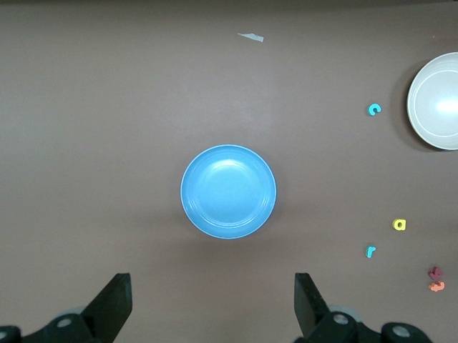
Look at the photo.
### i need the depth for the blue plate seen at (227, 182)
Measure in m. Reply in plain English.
About 0.592 m from the camera.

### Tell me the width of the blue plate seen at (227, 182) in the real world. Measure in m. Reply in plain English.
Maybe 0.197 m.

